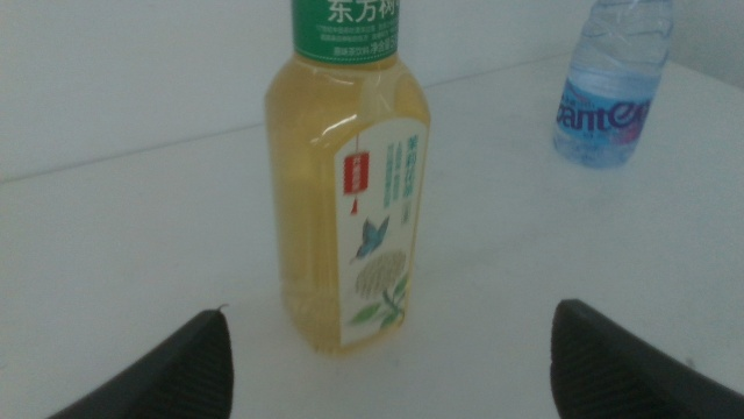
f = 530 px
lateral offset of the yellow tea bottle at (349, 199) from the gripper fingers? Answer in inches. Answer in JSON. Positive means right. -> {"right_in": -0.5}
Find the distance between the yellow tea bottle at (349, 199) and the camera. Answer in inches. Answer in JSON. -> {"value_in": 8.1}
